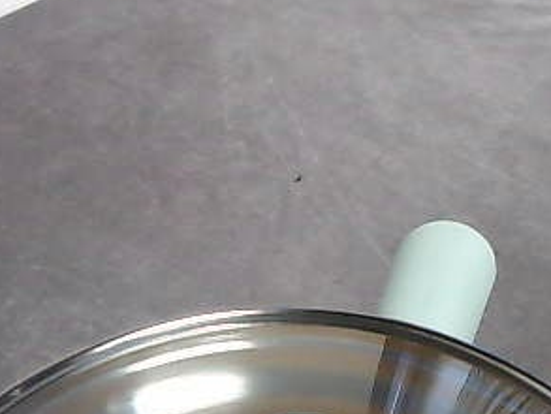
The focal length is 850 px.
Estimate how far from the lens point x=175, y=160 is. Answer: Roughly 50 cm.
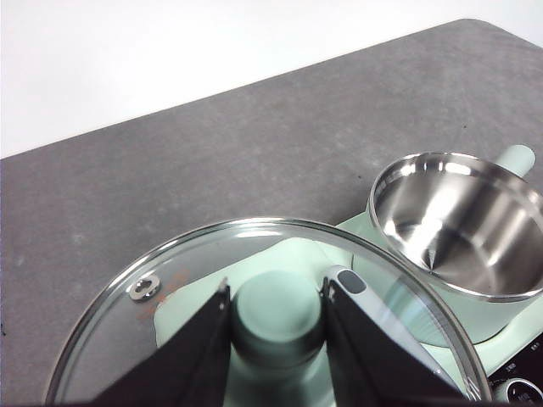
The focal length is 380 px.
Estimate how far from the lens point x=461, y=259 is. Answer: Roughly 39 cm.
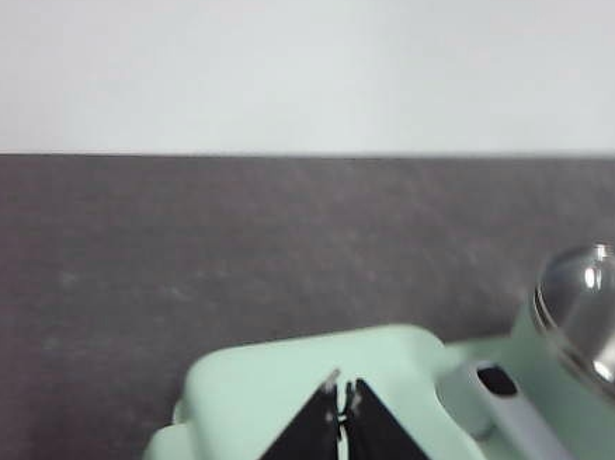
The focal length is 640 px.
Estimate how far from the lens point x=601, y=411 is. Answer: Roughly 31 cm.
